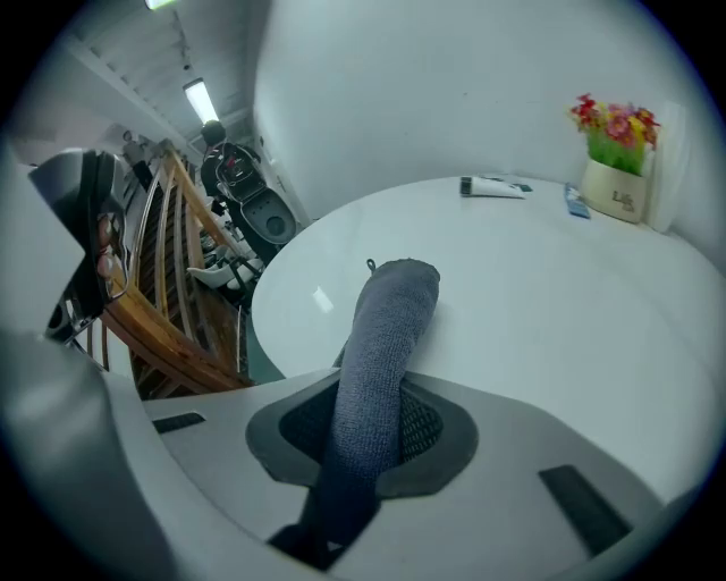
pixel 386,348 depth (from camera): 8.4 cm
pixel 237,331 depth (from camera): 138.6 cm
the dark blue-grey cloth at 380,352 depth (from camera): 8.3 cm
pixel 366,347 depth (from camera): 8.6 cm
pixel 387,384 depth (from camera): 7.8 cm
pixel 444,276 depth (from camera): 16.5 cm
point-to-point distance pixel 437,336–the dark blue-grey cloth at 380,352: 6.2 cm
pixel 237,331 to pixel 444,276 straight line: 182.7 cm
